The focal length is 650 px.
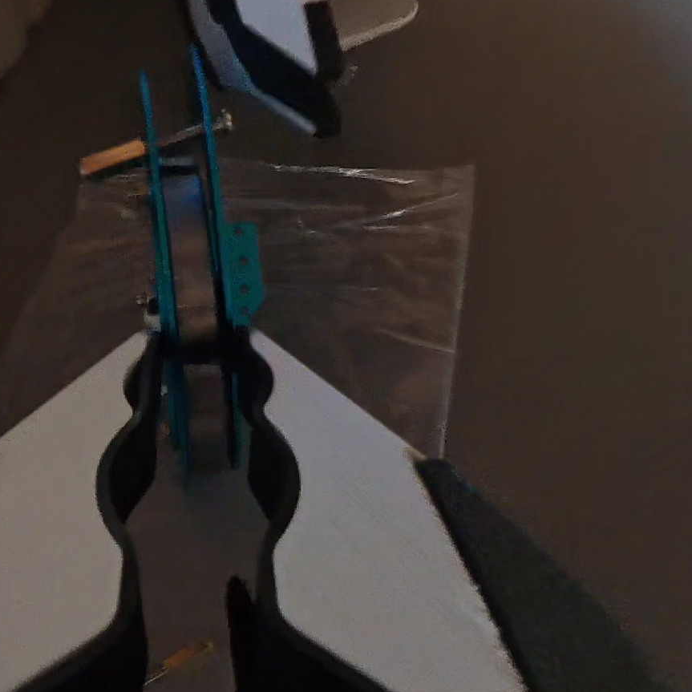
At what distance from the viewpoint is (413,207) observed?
11.62 inches

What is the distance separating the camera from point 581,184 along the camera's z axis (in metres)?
0.304

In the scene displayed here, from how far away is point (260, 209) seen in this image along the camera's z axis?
293mm

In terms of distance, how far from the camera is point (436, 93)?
340 mm

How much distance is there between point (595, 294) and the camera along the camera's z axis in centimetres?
27.0

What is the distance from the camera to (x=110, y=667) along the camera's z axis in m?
0.064

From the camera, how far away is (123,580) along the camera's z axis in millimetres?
70

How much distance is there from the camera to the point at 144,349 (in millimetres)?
117

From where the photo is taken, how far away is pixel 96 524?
0.076 metres
